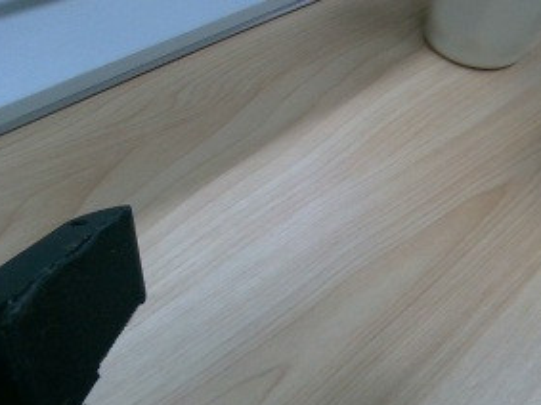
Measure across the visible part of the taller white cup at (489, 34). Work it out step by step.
Actual size ≈ 6.7 cm
Endpoints: (427, 34), (536, 34)
Size in the image = 536 − 427 = 109 px
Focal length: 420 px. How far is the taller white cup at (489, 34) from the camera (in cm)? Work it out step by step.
Distance = focal length × actual size ÷ size in the image = 420 × 6.7 ÷ 109 = 25.8 cm
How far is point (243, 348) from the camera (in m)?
0.161
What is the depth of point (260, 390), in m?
0.153
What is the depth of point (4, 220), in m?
0.183
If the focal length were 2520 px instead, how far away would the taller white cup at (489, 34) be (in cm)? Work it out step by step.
Distance = focal length × actual size ÷ size in the image = 2520 × 6.7 ÷ 109 = 154.9 cm
